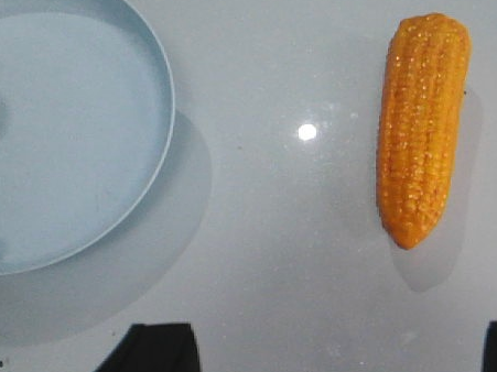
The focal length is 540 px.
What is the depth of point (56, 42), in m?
0.381
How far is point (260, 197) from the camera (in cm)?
31.8
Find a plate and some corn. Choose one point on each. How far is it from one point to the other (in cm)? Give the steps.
Plate: pixel (78, 97), depth ≈ 36.1 cm
Corn: pixel (431, 45), depth ≈ 29.1 cm
Offset in the image plane ≈ 22.0 cm
Depth offset = 36.1 − 29.1 = 7.0 cm
Total distance = √(offset in the image plane² + depth offset²) = √(22.0² + 7.0²) = 23.1 cm
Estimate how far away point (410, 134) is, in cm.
27.6
